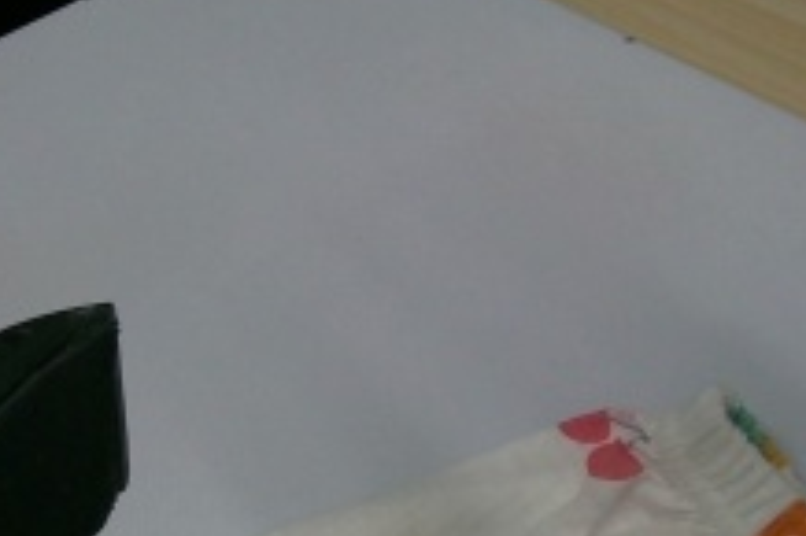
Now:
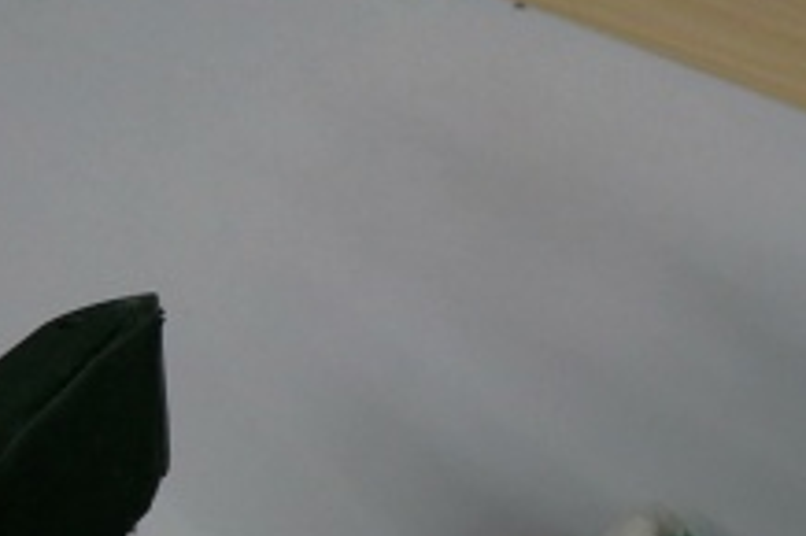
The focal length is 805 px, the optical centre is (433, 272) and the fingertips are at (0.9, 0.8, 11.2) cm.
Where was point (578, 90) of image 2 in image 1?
[675, 111]
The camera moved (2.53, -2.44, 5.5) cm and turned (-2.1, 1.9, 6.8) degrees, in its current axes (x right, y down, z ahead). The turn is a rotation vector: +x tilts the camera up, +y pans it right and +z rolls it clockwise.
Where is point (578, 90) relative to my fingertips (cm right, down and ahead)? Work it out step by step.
Same point in image 1: (675, 111)
Lens distortion: small
Without the rotation = (675, 111) rotated by (2.1, -1.9, -6.8) degrees = (626, 56)
Disparity in x = 626 - 578 = 48 px
Pixels from centre = 626 - 433 = 193 px
Depth = (focal length × move right - pixels from centre × move ahead) / disparity = (805 × 2.53 - 193 × 5.5) / 48 = (2036.65 - 1061.5) / 48 = 975.15 / 48 = 20.3 cm
Right of the camera = (x - centre x) × depth / focal length = (578 - 433) × 20.3 / 805 = 3.7 cm
Down from the camera = (y - centre y) × depth / focal length = (90 - 272) × 20.3 / 805 = -4.6 cm
Offset = (right, down, depth) - fingertips = (3.7, -4.6, 20.3) - (0.9, 0.8, 11.2) = (2.8, -5.4, 9.1) cm
Between the fingers? no
